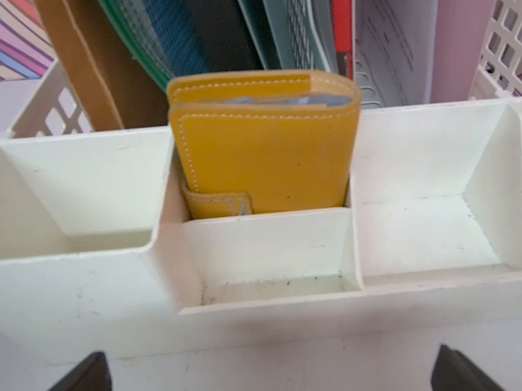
(1) The yellow wallet at <265, 129> closer than 1 inch to the fingertips?
Solution: No
